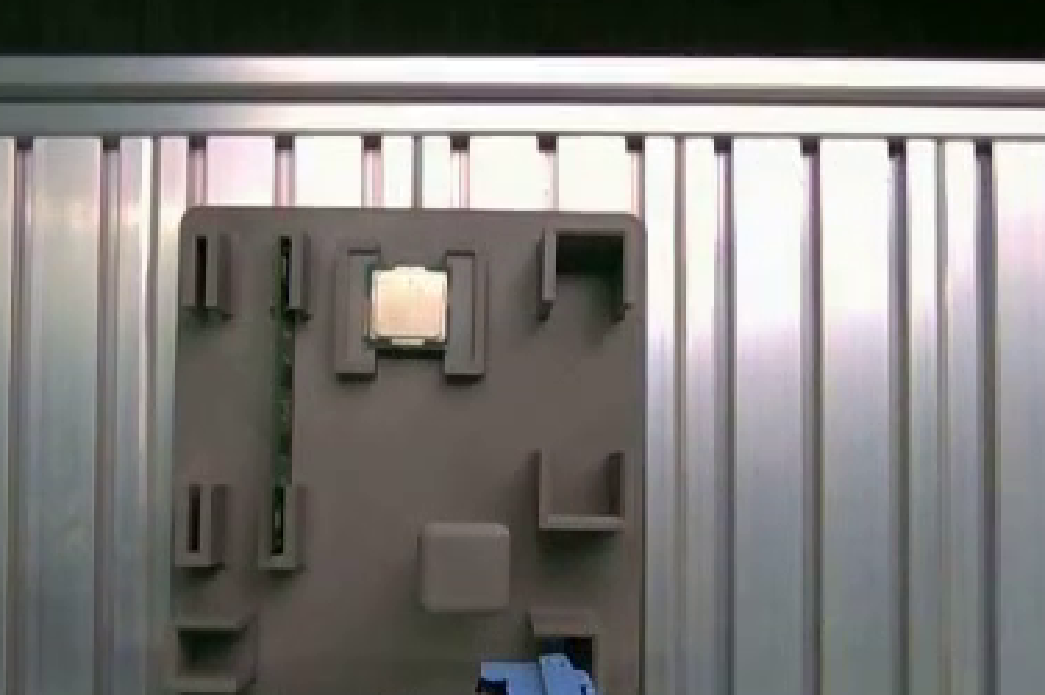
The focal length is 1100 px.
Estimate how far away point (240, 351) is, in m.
0.483
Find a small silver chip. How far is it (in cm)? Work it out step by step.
Location: (409, 296)
Opposite edges: (409, 268), (409, 346)
Apparent size = 346 - 268 = 78 px
Real size ~ 3.3 cm
Distance = focal length * real size / apparent size = 1100 * 3.3 / 78 = 46.5 cm
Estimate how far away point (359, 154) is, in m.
0.493
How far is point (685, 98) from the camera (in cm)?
49.8
